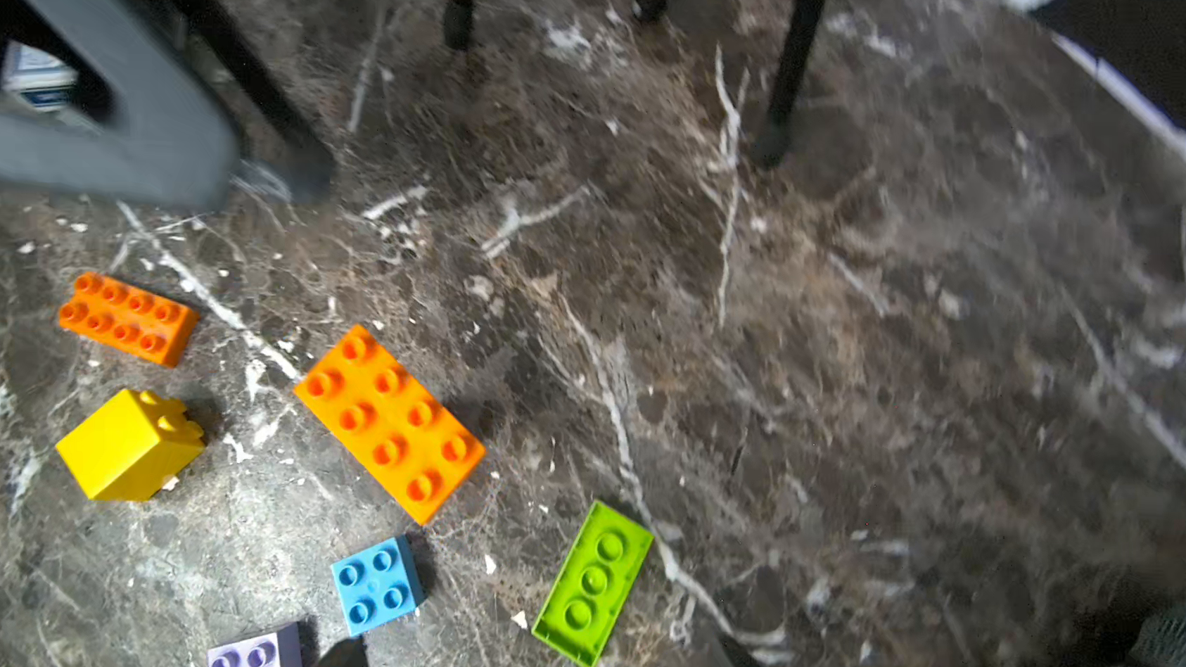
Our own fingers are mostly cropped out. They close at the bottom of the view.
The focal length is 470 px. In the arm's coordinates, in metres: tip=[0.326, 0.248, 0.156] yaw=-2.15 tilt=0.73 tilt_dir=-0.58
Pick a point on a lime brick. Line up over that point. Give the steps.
Lime brick: at (591, 585)
Spot straight below the gripper: (526, 582)
Gap right in the image ≈ 0.031 m
Gap up in the image ≈ 0.001 m
Image right, in the arm's axes = (cos(yaw), sin(yaw)) = (cos(-2.15), sin(-2.15)) = (-0.547, -0.837)
Image up, in the arm's axes = (-sin(yaw), cos(yaw)) = (0.837, -0.547)
Move = gap right × image right + gap up × image up = 0.031 × (-0.547, -0.837) + 0.001 × (0.837, -0.547) = (-0.016, -0.026) m
New position = tip + move = (0.326, 0.248) + (-0.016, -0.026) = (0.310, 0.222) m
Length of the move = √((-0.016)² + (-0.026)²) = 0.031 m
Lined up to begin with (within 0.02 m)? 0.031 ≥ 0.02, so no
